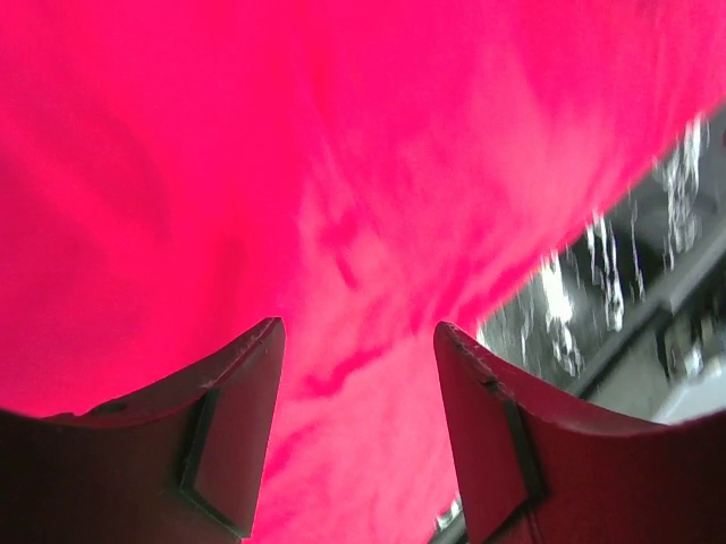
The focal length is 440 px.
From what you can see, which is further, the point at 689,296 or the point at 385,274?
the point at 689,296

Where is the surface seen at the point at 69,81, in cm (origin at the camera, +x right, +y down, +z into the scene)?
(-9.5, -6.3, 14.1)

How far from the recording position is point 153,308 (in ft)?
0.567

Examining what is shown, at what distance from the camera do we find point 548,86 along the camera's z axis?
0.259 metres

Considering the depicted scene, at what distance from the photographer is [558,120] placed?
271 millimetres

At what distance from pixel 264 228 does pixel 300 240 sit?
0.057ft

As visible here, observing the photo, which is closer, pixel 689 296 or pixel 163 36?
pixel 163 36

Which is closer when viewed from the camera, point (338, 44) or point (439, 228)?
point (338, 44)

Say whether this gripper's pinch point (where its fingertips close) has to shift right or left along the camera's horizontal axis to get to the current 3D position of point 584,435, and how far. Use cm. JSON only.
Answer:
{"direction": "right", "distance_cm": 2.9}

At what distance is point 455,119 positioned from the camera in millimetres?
230

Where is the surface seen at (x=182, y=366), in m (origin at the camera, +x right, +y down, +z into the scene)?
(-0.077, 0.038, 0.185)

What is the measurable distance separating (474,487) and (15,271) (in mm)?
158

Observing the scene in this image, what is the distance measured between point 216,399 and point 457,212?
18.9cm

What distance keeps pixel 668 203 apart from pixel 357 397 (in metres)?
0.314

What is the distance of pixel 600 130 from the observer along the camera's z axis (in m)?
0.295

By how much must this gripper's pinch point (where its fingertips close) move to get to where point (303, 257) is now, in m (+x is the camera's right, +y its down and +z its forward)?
(-0.026, -0.028, 0.052)

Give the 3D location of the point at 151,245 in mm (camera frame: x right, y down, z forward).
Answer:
(-81, -12, 167)

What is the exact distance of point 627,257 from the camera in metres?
0.353

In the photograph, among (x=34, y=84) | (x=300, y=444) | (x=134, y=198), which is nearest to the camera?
(x=34, y=84)

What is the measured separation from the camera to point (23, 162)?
0.460 ft

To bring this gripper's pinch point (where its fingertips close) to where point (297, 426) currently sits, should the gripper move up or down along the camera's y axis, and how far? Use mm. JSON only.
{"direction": "down", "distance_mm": 57}

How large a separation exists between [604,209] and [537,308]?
3.58 inches

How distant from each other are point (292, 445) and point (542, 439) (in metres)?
0.185

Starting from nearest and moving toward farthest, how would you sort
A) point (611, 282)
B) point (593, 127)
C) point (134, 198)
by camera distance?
point (134, 198), point (593, 127), point (611, 282)

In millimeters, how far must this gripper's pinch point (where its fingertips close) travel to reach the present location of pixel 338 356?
81

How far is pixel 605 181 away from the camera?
31.3 centimetres

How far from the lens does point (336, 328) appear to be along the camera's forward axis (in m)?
0.221
